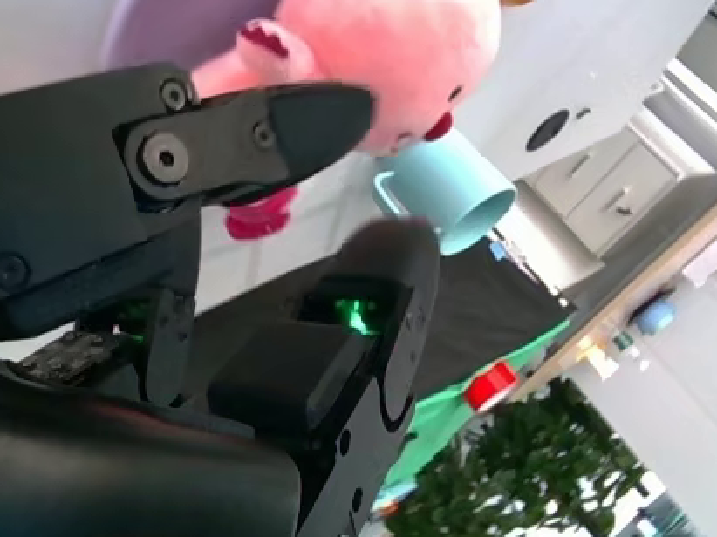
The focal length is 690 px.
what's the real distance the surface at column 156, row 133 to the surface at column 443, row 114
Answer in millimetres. Approximately 284 mm
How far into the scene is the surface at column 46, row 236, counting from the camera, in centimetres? Approximately 8 cm
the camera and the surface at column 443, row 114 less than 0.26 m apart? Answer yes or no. No
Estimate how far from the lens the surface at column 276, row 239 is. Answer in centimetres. Approximately 58 cm
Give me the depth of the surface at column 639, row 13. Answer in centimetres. Approximately 65 cm
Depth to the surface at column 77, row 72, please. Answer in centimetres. Approximately 33 cm
